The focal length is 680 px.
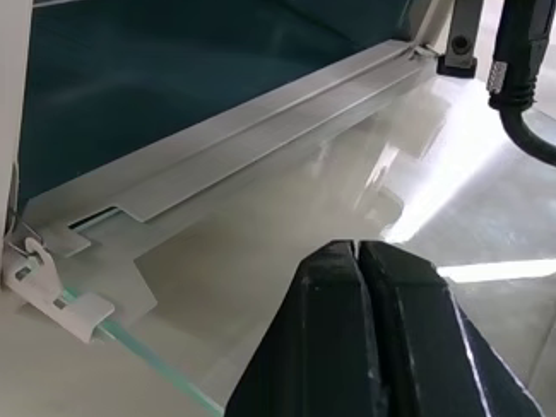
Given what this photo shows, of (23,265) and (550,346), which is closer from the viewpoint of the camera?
(23,265)

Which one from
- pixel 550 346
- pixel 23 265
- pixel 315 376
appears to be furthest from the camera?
pixel 550 346

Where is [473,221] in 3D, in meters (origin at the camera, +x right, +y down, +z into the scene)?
(0.079, 0.005, 0.269)

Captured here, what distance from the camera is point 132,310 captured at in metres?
0.142

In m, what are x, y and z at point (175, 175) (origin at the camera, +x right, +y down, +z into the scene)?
(-0.026, -0.009, 0.177)

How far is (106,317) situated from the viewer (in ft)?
0.444

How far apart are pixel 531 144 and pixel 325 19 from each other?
162 millimetres

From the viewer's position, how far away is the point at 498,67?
0.180 meters

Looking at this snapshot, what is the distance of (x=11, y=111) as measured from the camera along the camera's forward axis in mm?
111

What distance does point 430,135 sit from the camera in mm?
318

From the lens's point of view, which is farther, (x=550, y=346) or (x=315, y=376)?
(x=550, y=346)

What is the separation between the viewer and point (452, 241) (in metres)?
0.254

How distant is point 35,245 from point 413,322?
0.088m

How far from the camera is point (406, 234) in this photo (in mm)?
249

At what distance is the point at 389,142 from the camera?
30.1 centimetres

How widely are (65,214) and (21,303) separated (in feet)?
0.071

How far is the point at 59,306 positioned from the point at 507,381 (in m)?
0.095

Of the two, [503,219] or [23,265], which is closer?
[23,265]

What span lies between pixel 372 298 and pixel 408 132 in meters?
0.246

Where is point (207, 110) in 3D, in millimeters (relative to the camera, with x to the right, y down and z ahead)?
(-26, -37, 255)

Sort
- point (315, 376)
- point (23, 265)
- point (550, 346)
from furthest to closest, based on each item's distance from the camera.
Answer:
point (550, 346)
point (23, 265)
point (315, 376)

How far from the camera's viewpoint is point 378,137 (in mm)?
302
